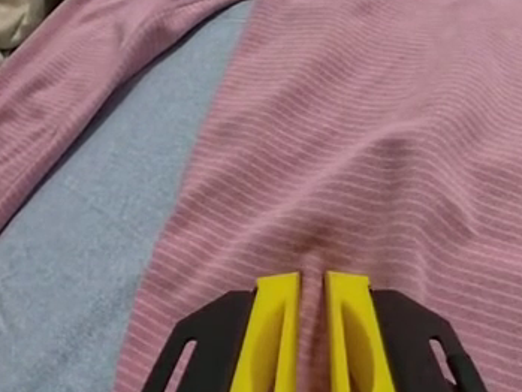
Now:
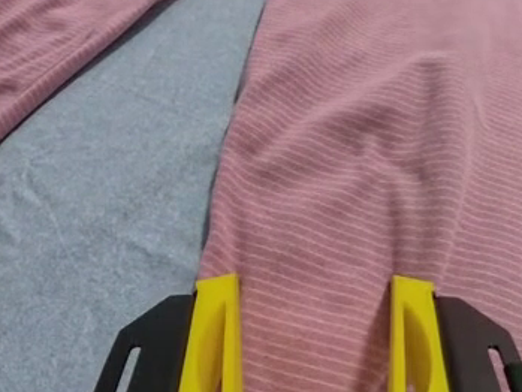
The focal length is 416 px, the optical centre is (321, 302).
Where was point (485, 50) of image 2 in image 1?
[490, 104]
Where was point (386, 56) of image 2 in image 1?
[352, 135]
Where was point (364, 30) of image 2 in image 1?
[331, 98]
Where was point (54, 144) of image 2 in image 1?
[22, 264]
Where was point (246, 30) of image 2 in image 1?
[206, 110]
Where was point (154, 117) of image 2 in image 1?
[103, 236]
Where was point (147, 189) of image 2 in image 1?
[88, 329]
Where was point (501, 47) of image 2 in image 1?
[515, 94]
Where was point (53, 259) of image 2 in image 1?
out of view
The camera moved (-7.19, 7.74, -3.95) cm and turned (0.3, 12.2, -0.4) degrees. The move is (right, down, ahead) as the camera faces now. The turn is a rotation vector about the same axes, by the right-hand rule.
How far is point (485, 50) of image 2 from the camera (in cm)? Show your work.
Same point in image 1: (490, 104)
Lens distortion: too large to triangulate
Depth ≈ 26.4 cm
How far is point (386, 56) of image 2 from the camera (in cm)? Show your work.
Same point in image 1: (352, 135)
Lens distortion: too large to triangulate
Depth ≈ 25.1 cm
